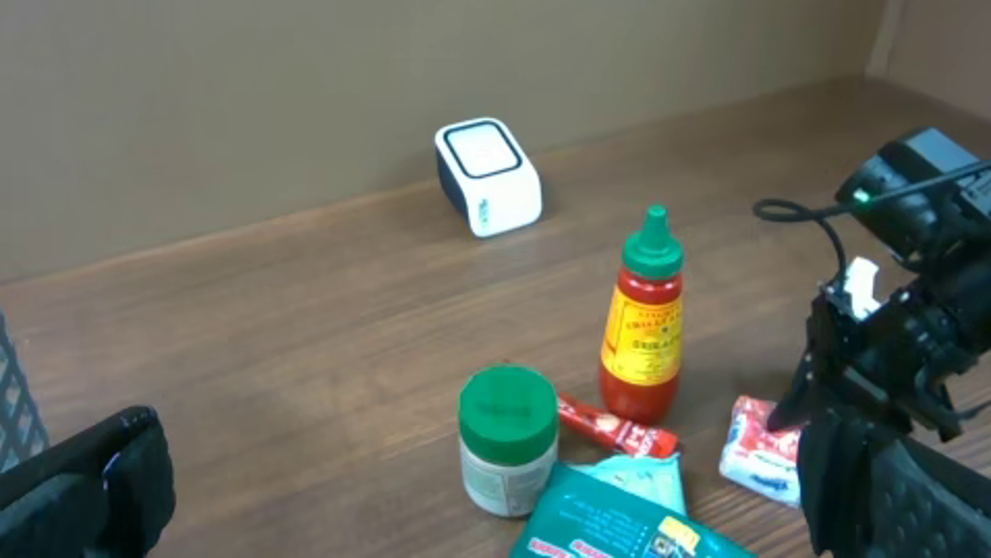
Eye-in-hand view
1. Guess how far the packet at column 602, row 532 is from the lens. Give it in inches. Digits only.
15.5
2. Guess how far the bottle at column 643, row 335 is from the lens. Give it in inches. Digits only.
18.6
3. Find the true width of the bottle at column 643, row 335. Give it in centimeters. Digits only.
4.9
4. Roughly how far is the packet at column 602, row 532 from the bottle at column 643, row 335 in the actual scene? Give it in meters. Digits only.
0.134
